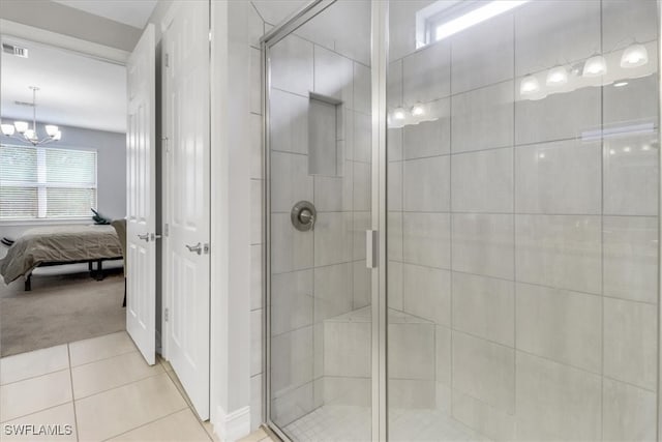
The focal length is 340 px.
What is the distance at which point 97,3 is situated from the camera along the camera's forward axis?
7.75 ft

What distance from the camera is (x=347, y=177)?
1449mm

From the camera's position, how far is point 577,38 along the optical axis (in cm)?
138

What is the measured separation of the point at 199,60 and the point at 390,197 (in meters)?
1.19

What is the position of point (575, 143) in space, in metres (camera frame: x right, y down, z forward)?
(0.99, -0.31, 1.38)

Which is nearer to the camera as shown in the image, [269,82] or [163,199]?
[269,82]

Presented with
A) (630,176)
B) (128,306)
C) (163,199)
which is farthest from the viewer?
(128,306)

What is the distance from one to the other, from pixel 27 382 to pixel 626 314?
3056 mm

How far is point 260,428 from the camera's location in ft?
5.46

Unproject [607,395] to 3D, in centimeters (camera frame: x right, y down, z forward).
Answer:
(106, 67, 130)

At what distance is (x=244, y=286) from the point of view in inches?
62.4

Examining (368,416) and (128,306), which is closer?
(368,416)

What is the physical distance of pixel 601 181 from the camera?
129 cm

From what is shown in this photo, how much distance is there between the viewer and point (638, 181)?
1157 mm

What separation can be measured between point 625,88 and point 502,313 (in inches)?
40.1

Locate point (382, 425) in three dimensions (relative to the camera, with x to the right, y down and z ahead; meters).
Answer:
(0.19, 0.76, 1.26)

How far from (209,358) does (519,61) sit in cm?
201

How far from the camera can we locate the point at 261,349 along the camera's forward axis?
1666mm

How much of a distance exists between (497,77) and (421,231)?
0.82 m

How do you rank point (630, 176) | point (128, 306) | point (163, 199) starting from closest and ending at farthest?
point (630, 176)
point (163, 199)
point (128, 306)

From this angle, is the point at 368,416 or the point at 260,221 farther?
the point at 260,221

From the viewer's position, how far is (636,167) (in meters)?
1.15

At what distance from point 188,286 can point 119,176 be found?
6150 millimetres
